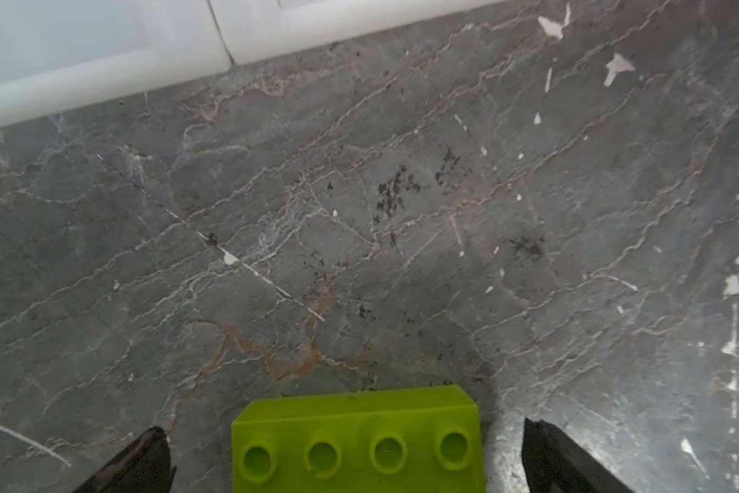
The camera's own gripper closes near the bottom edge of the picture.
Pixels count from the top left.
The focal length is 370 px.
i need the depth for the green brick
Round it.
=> 9 cm.
